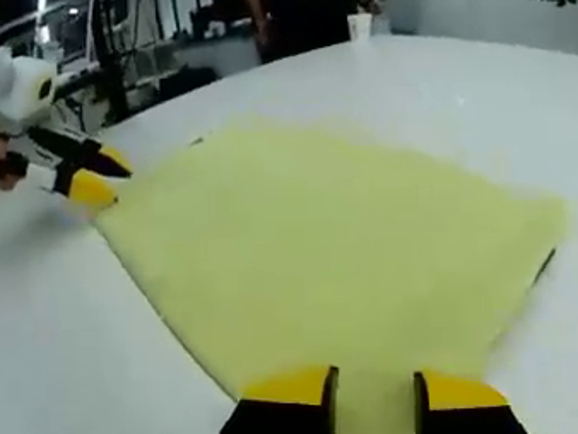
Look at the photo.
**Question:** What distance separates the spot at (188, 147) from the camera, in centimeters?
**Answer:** About 41.1cm

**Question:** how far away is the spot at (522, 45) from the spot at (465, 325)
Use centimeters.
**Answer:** About 261.8cm

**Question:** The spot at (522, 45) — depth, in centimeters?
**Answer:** About 190.5cm

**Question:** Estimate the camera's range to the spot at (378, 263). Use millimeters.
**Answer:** About 193mm

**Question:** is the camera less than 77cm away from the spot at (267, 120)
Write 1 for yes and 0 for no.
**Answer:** 1

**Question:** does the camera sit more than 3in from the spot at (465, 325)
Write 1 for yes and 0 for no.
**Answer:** 1

